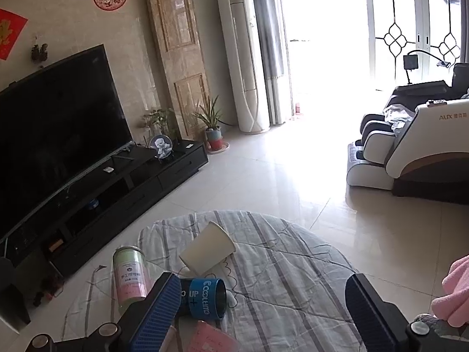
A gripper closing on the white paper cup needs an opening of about 5.9 cm.
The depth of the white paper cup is 44.4 cm.
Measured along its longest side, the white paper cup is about 9.0 cm.
